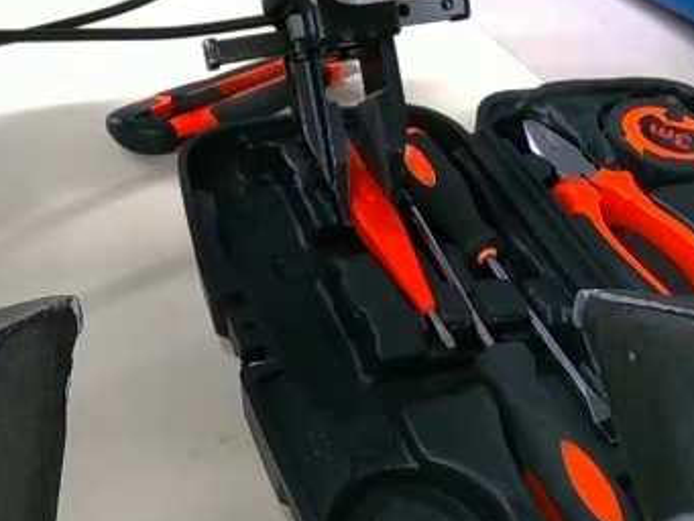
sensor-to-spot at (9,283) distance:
0.30 metres
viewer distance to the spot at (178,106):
0.37 metres
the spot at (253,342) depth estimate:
0.27 metres
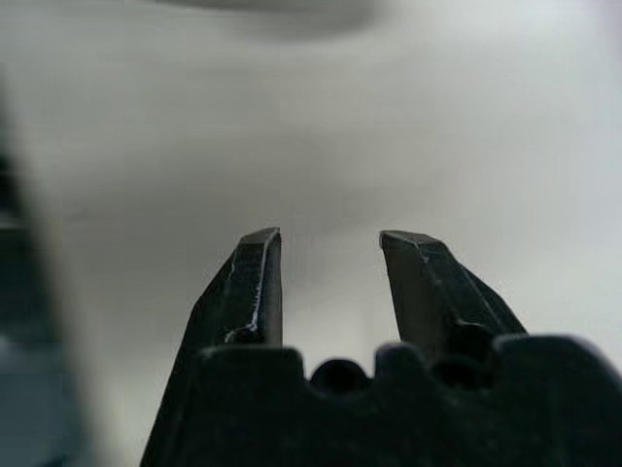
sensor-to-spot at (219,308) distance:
0.07 metres
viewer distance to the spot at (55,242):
0.13 metres
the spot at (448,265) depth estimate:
0.07 metres
